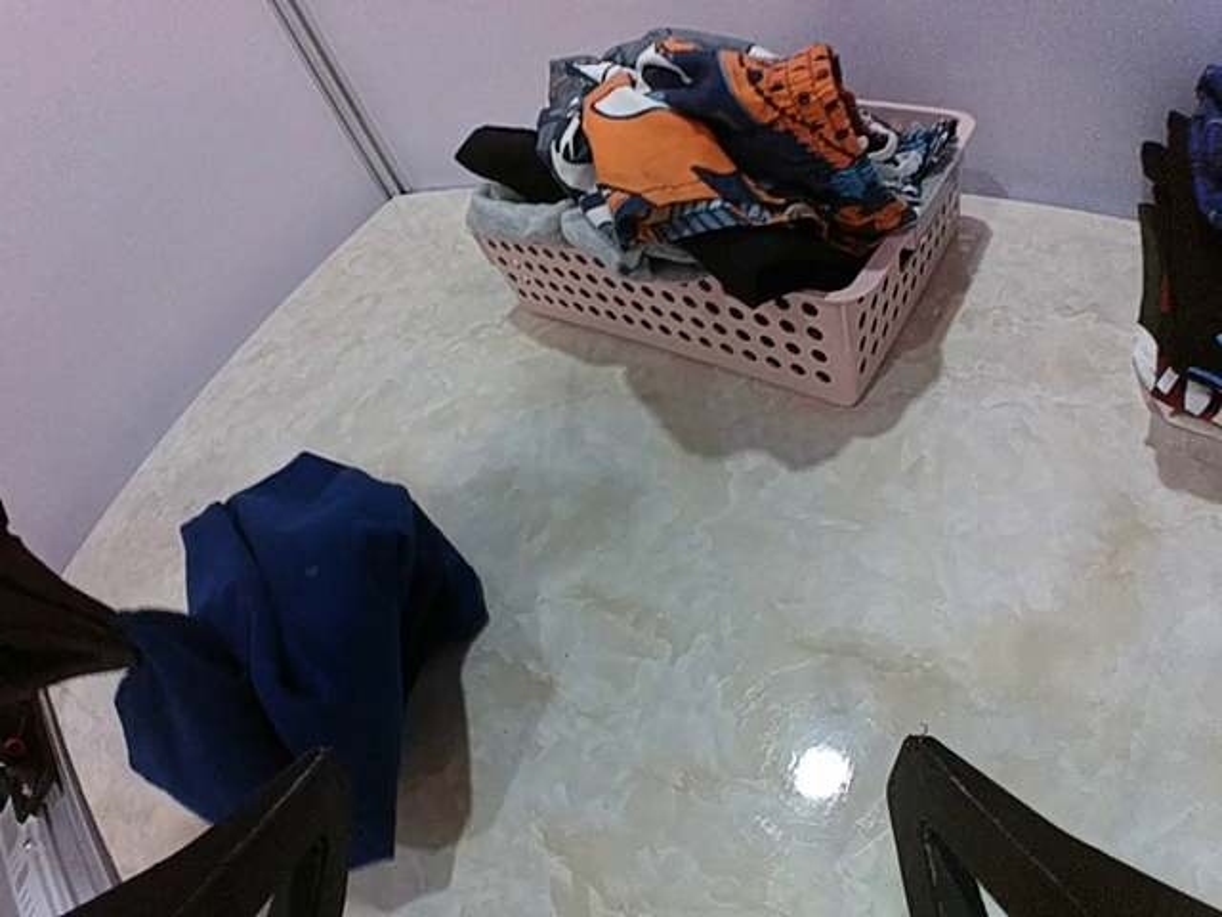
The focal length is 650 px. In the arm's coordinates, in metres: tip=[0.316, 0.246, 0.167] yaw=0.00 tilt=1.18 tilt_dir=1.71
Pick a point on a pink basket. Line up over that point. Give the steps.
Pink basket: at (821, 344)
Where the gripper would land: (765, 864)
Gap right in the picture ≈ 0.066 m
Gap up in the picture ≈ 0.212 m
Picture right, in the arm's axes = (cos(yaw), sin(yaw)) = (cos(0.00), sin(0.00)) = (1.000, 0.000)
Picture up, in the arm's axes = (-sin(yaw), cos(yaw)) = (0.000, 1.000)
Move = gap right · picture right + gap up · picture up = 0.066 · (1.000, 0.000) + 0.212 · (0.000, 1.000) = (0.066, 0.212) m
Target = tip + move = (0.316, 0.246) + (0.066, 0.212) = (0.382, 0.458) m
Distance to move = √(0.066² + 0.212²) = 0.222 m
Lined up before the move (within 0.02 m)? 0.222 ≥ 0.02, so no
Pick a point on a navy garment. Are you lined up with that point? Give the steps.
Navy garment: at (325, 587)
Where the gripper would land: (765, 864)
Gap right in the picture ≈ -0.145 m
Gap up in the picture ≈ 0.099 m
Picture right, in the arm's axes = (cos(yaw), sin(yaw)) = (cos(0.00), sin(0.00)) = (1.000, 0.000)
Picture up, in the arm's axes = (-sin(yaw), cos(yaw)) = (0.000, 1.000)
Move = gap right · picture right + gap up · picture up = -0.145 · (1.000, 0.000) + 0.099 · (0.000, 1.000) = (-0.145, 0.099) m
Target = tip + move = (0.316, 0.246) + (-0.145, 0.099) = (0.171, 0.345) m
Distance to move = √((-0.145)² + 0.099²) = 0.176 m
Lined up (within 0.02 m)? 0.176 ≥ 0.02, so no
